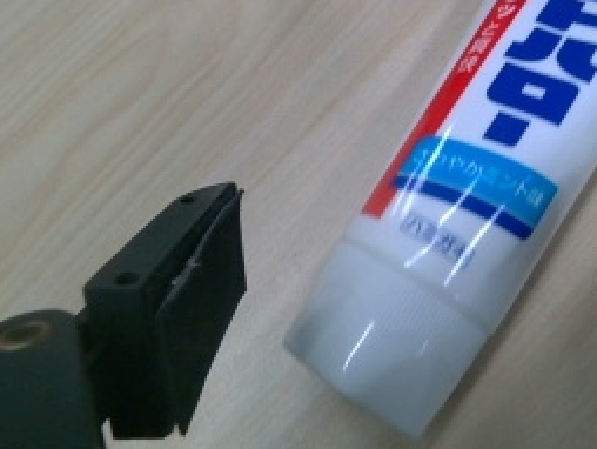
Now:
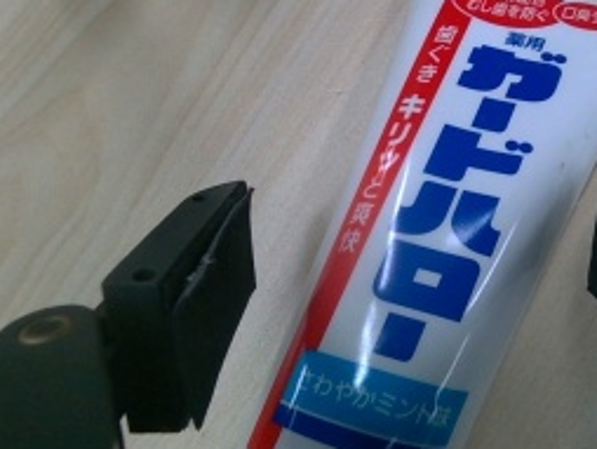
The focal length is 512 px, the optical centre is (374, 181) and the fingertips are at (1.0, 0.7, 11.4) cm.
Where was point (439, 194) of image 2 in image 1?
[546, 37]
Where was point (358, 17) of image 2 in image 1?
out of view
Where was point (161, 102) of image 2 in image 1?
out of view
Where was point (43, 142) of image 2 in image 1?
[192, 4]
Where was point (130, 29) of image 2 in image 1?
out of view
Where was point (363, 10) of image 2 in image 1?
out of view
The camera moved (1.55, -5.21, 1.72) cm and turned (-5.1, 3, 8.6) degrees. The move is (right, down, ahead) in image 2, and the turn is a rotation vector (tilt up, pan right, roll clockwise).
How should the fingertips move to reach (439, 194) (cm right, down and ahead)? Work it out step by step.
Match in image 1: (546, 37)
Lens distortion: small
Corrected for the turn = (546, 37) rotated by (5.1, -3, -8.6) degrees = (495, -34)
Disparity in y = -34 − 194 = -228 px
Pixels from centre = -34 − 181 = -215 px
Depth = (focal length × move down − pixels from centre × move ahead) / disparity = (512 × (-5.21) − (-215) × 1.72) / (-228) = (-2667.52 − (-369.8)) / (-228) = -2297.72 / (-228) = 10.1 cm
Right of the camera = (x − centre x) × depth / focal length = (439 − 374) × 10.1 / 512 = 1.3 cm
Down from the camera = (y − centre y) × depth / focal length = (194 − 181) × 10.1 / 512 = 0.3 cm
From the fingertips = (right, down, depth) − fingertips = (1.3, 0.3, 10.1) − (1.0, 0.7, 11.4) = (0.3, -0.4, -1.3) cm
Between the fingers? yes
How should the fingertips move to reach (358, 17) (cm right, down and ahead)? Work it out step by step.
Match in image 1: out of view, so can't triangulate
Depth by eye ≈ 14.1 cm
Right of the camera = (x − centre x) × depth / focal length = (358 − 374) × 14.1 / 512 = -0.4 cm
Down from the camera = (y − centre y) × depth / focal length = (17 − 181) × 14.1 / 512 = -4.5 cm
From the fingertips = (right, down, depth) − fingertips = (-0.4, -4.5, 14.1) − (1.0, 0.7, 11.4) = (-1.4, -5.2, 2.7) cm
Between the fingers? no
